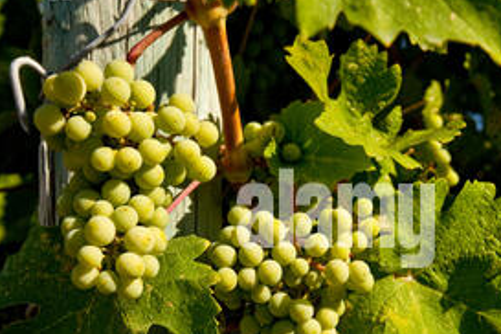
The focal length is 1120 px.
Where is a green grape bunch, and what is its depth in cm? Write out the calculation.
Pixel: (120, 169)
Edges: (118, 61), (125, 298)
Apparent span = sqrt((125 - 118)**2 + (298 - 61)**2) = 237 px
Physical span ~ 13.4 cm
Distance from the camera = focal length * physical span / apparent span = 1120 * 13.4 / 237 = 63.3 cm
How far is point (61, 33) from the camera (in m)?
0.680
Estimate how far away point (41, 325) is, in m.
0.643
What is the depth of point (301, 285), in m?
0.699
